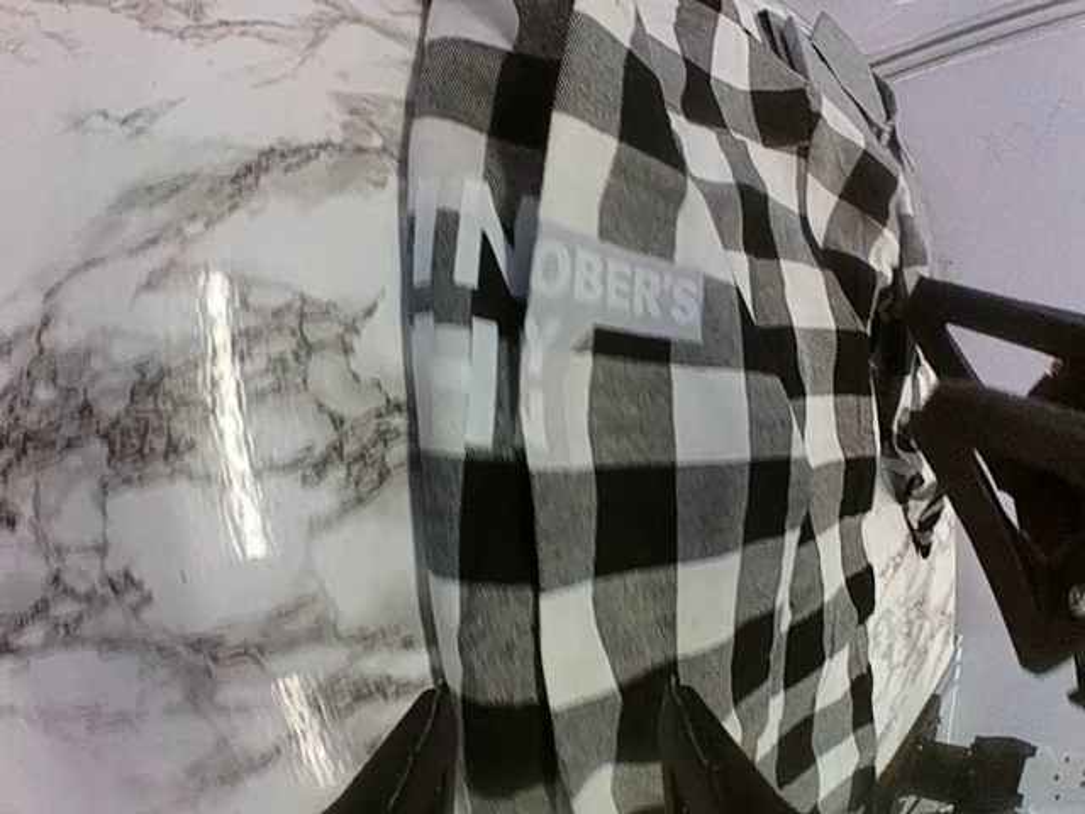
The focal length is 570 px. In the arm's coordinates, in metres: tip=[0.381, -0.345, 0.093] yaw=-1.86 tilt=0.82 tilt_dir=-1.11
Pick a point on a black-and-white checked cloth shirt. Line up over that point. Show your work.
Black-and-white checked cloth shirt: at (665, 241)
Spot straight below the gripper: (388, 621)
Offset right in the picture ≈ 0.087 m
Offset up in the picture ≈ 0.124 m
Picture right, in the arm's axes = (cos(yaw), sin(yaw)) = (cos(-1.86), sin(-1.86)) = (-0.285, -0.958)
Picture up, in the arm's axes = (-sin(yaw), cos(yaw)) = (0.958, -0.285)
Move = offset right × picture right + offset up × picture up = 0.087 × (-0.285, -0.958) + 0.124 × (0.958, -0.285) = (0.094, -0.119) m
Goal = tip + move = (0.381, -0.345) + (0.094, -0.119) = (0.475, -0.464) m
Distance to move = √(0.094² + (-0.119)²) = 0.152 m
Lined up already (within 0.02 m)? 0.152 ≥ 0.02, so no
